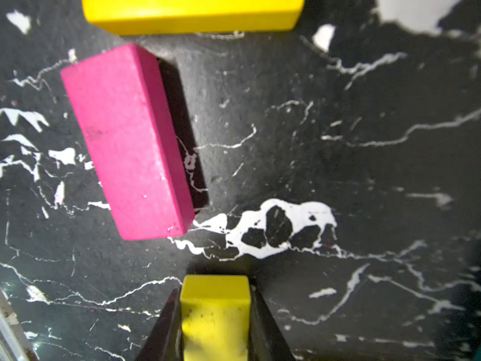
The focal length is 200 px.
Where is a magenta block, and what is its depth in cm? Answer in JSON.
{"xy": [113, 84], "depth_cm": 6.2}
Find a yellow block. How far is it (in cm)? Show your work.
Pixel: (123, 16)
Opposite edges: (86, 17), (298, 17)
Apparent size = 298 - 86 = 212 px
Real size ~ 5.9 cm
Depth = focal length * real size / apparent size = 200 * 5.9 / 212 = 5.6 cm
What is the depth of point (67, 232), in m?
0.105
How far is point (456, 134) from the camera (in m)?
0.062
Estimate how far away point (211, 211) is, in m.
0.085
